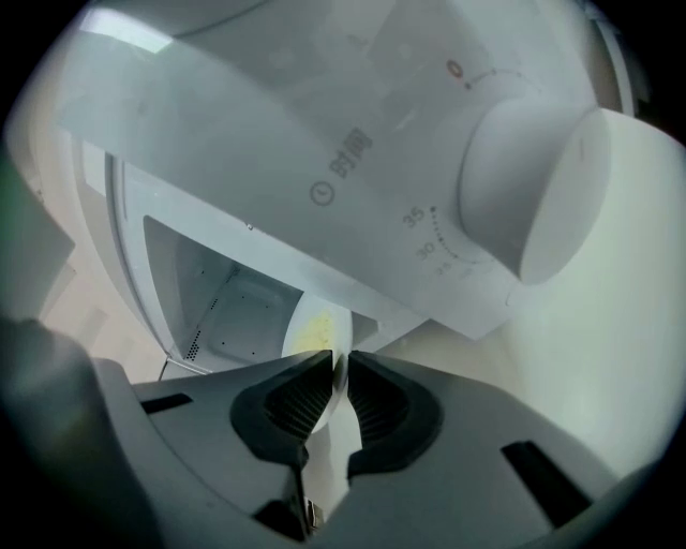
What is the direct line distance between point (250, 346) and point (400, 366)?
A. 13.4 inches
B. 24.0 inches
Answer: A
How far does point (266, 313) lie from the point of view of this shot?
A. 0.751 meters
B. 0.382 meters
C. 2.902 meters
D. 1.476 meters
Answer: B
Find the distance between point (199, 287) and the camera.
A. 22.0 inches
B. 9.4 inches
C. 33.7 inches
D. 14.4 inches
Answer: B
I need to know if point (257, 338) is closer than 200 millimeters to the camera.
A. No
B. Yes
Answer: A
